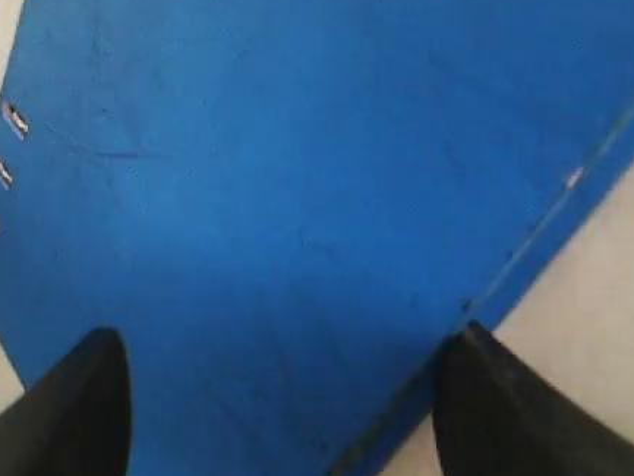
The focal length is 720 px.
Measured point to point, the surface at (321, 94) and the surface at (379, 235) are 2.7 centimeters apart.
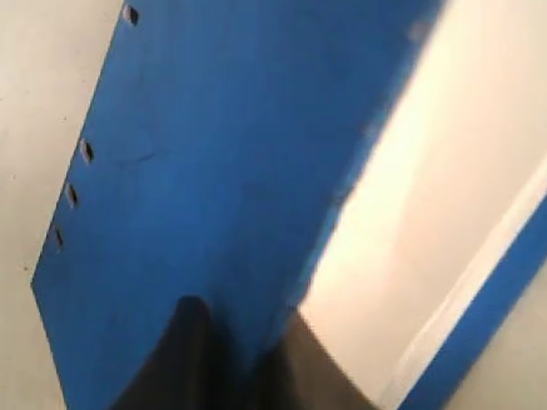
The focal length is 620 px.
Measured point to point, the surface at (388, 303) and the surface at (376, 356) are 1.4 centimeters apart.
